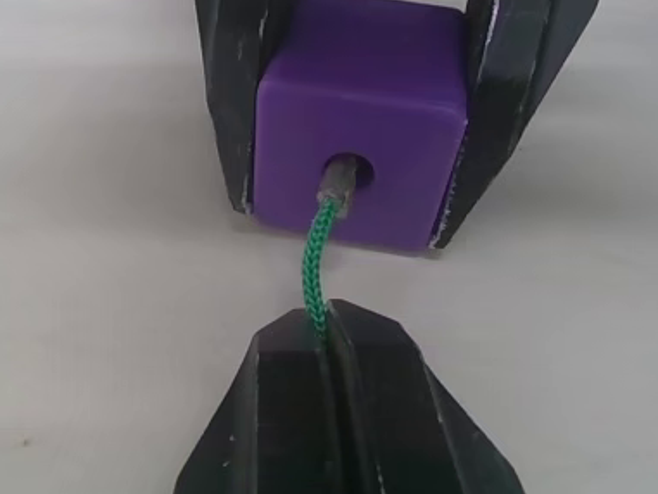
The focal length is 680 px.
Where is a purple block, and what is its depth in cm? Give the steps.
Pixel: (365, 78)
Edges: (257, 104), (462, 134)
Size in the image = √((462 - 257)² + (134 - 104)²) = 207 px
Physical size ≈ 2.9 cm
Depth = focal length · physical size / size in the image = 680 · 2.9 / 207 = 9.5 cm
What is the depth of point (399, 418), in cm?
6.9
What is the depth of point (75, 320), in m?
0.106
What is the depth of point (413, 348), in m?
0.080
